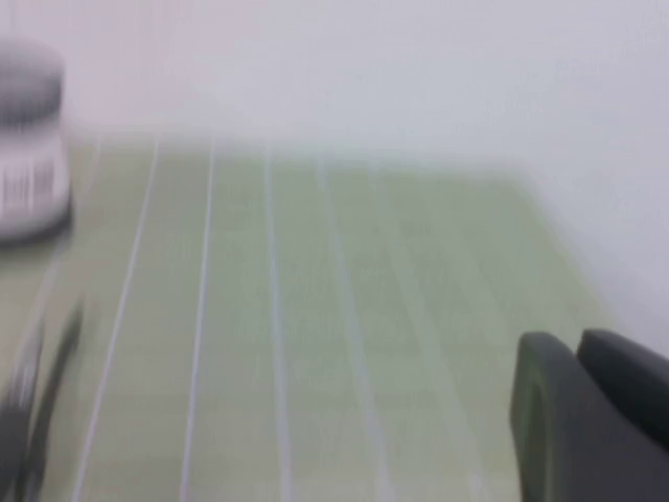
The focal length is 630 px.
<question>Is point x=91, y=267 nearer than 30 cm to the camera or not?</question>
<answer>no</answer>
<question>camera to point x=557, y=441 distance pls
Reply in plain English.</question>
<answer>Its depth is about 8.7 cm.</answer>
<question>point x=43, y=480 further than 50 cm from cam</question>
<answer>no</answer>
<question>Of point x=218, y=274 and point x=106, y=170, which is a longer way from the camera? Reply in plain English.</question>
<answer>point x=106, y=170</answer>
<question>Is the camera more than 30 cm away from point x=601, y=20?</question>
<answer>yes</answer>
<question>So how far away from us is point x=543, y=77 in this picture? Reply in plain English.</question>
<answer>Approximately 56.4 cm.</answer>
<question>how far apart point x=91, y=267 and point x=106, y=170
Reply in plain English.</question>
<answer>Best guess: 14.4 cm.</answer>
